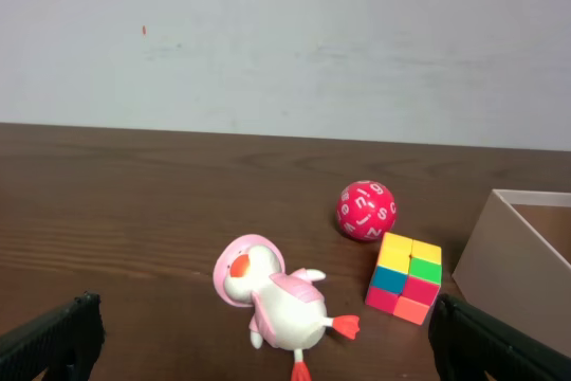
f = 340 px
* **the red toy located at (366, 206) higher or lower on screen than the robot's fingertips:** Higher.
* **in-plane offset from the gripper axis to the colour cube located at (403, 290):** Right: 4.5 inches and down: 4.8 inches.
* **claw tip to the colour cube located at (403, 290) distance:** 8.7 inches.
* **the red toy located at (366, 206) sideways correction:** Right: 4.1 inches.
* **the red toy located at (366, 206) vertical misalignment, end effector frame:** Down: 3.7 inches.
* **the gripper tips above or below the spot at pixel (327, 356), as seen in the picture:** Above.
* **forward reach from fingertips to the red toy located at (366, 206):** 9.1 inches.
